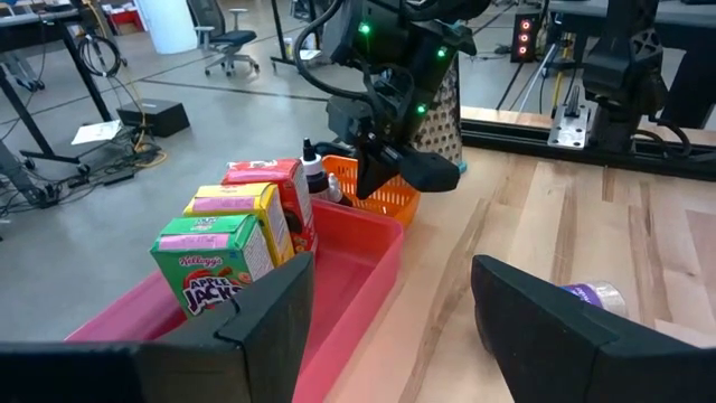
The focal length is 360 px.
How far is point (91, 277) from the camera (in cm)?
171.2
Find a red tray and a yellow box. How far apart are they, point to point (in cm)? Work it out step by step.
Red tray: pixel (358, 269), depth ~ 40.3 cm
Yellow box: pixel (242, 207), depth ~ 29.9 cm
Difference in the image plane ~ 11.8 cm
Depth difference = 40.3 - 29.9 = 10.4 cm
Total distance = sqrt(difference in the image plane**2 + depth difference**2) = sqrt(11.8**2 + 10.4**2) = 15.7 cm
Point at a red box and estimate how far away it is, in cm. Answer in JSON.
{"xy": [269, 178], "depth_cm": 33.7}
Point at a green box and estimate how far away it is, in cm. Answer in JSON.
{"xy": [213, 263], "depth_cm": 27.3}
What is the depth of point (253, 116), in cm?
316.7
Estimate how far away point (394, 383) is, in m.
0.29
